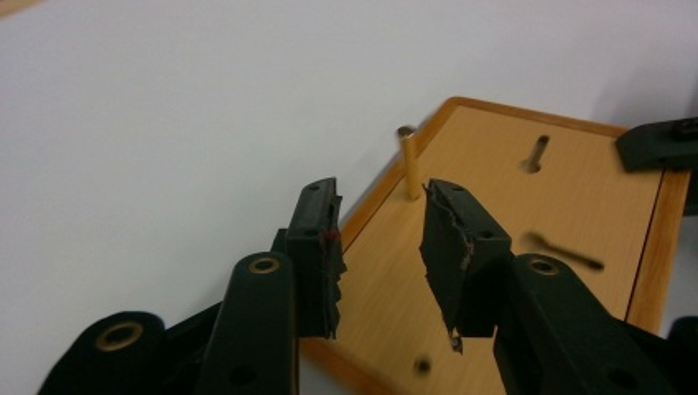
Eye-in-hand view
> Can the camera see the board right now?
yes
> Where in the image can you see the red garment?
not visible
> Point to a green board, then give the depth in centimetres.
not found
